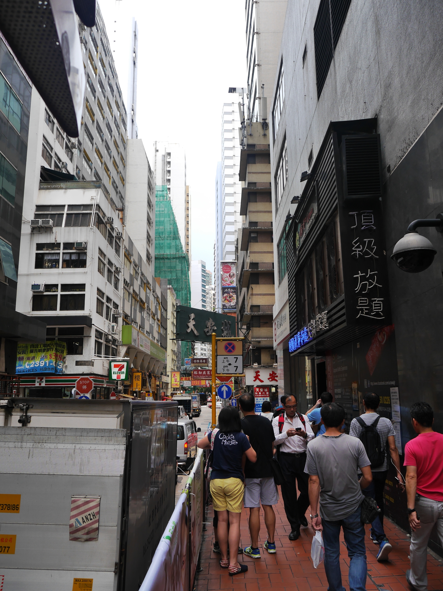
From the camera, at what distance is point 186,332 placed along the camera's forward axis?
1390 cm

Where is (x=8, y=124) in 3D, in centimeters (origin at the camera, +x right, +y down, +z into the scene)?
(-832, -666, 1817)

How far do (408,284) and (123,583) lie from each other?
528 cm

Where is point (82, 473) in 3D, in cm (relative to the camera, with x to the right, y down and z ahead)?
(-97, 124, 323)

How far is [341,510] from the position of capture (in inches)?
159

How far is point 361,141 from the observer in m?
7.93

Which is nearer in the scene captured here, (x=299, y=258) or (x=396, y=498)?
(x=396, y=498)

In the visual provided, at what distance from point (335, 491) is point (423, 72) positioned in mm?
5123

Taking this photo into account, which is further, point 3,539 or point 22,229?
point 22,229

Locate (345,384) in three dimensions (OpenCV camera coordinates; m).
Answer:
(2.86, 2.05, 10.73)

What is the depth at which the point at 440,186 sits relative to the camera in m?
5.46

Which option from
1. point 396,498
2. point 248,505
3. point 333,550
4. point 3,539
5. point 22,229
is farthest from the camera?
point 22,229

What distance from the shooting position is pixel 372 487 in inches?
214

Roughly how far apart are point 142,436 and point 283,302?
52.9ft

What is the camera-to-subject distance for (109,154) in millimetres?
51188

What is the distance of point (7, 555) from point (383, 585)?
353 centimetres

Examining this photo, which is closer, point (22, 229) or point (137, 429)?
point (137, 429)

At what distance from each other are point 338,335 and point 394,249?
4.61 meters

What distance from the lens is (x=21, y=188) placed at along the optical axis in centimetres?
1962

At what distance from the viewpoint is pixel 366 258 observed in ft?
25.3

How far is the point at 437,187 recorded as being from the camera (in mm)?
5570

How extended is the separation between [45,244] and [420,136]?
96.4ft

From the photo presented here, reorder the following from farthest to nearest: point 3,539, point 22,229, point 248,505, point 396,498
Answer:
point 22,229 → point 396,498 → point 248,505 → point 3,539
